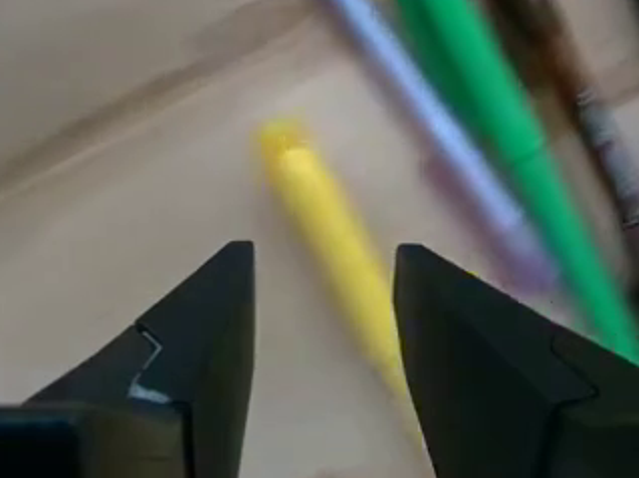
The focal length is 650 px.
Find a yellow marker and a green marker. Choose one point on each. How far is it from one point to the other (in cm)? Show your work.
Yellow marker: pixel (334, 252), depth: about 15.3 cm
Green marker: pixel (501, 119), depth: about 16.0 cm
Gap in the image plane: about 5.3 cm
Depth gap = 16.0 - 15.3 = 0.7 cm
Total distance = sqrt(gap in the image plane^2 + depth gap^2) = sqrt(5.3^2 + 0.7^2) = 5.3 cm
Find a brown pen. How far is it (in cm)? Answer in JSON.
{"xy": [583, 119], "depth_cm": 16.6}
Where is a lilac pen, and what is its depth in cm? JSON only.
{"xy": [392, 75], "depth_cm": 16.1}
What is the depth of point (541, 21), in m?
0.164
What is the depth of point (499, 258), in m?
0.165
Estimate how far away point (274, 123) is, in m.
0.161
